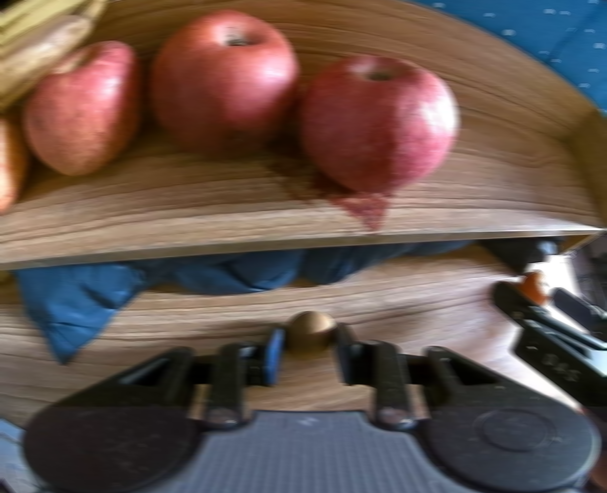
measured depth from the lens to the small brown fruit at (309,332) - 0.133 metres
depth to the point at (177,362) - 0.080 metres
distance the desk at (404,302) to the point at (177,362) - 0.154 metres
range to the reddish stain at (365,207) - 0.135 metres
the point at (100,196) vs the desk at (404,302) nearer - The point at (100,196)
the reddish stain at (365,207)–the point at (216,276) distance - 0.089 metres
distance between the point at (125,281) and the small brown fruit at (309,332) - 0.101 metres
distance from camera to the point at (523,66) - 0.141 metres
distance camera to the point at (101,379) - 0.139 metres
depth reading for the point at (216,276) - 0.161 metres
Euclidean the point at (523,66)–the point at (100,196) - 0.284 metres
